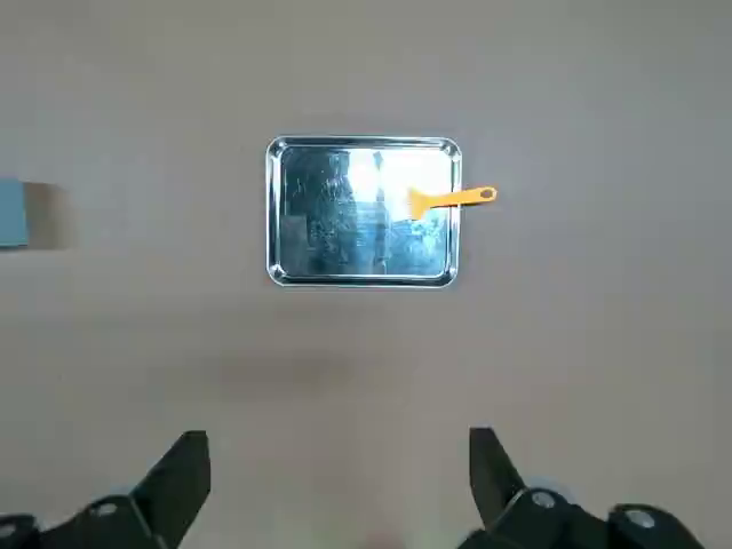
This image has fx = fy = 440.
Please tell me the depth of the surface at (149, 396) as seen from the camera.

65.9 centimetres.

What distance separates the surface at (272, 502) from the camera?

67.2 centimetres.

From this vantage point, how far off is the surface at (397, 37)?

59.9 centimetres.

